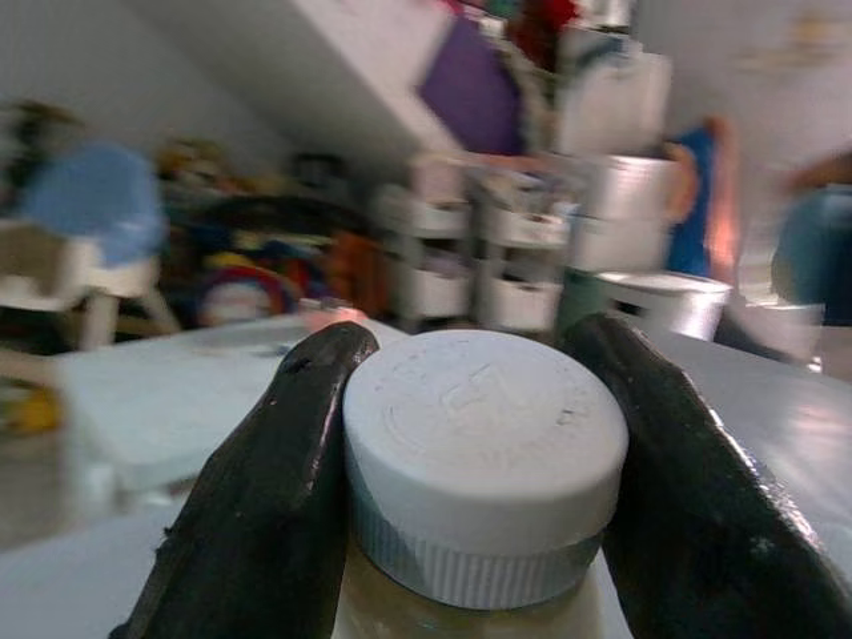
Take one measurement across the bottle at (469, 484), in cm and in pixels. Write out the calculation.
Real span ~ 3.1 cm
Edges: (351, 483), (617, 487)
Span in the image = sqrt((617 - 351)**2 + (487 - 483)**2) = 266 px
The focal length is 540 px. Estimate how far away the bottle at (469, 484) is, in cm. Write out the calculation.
Distance = focal length * real span / span in the image = 540 * 3.1 / 266 = 6.3 cm
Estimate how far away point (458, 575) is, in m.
0.061
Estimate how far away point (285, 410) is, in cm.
6.7
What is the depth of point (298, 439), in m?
0.062
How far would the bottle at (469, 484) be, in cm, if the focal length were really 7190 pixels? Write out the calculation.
Distance = focal length * real span / span in the image = 7190 * 3.1 / 266 = 83.8 cm
